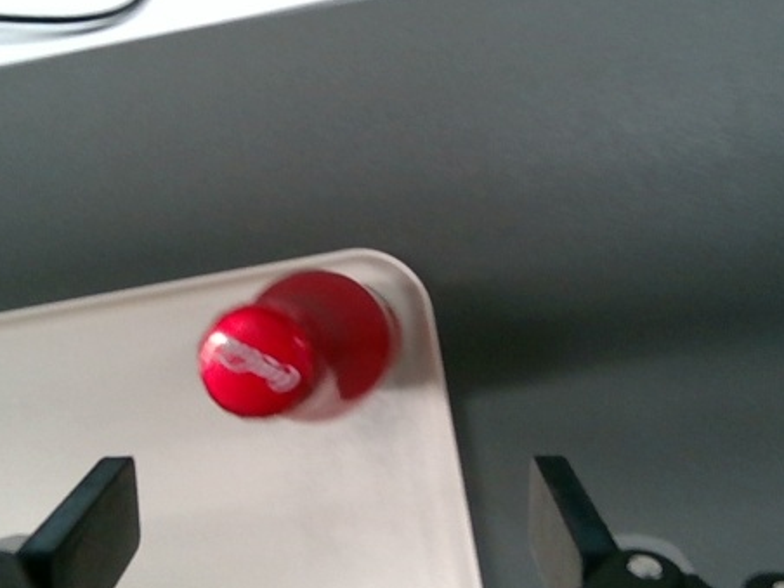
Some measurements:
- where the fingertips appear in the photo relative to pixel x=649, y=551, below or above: Above.
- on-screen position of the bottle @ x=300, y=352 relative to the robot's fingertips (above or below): Above.
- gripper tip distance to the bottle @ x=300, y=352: 2.8 centimetres.
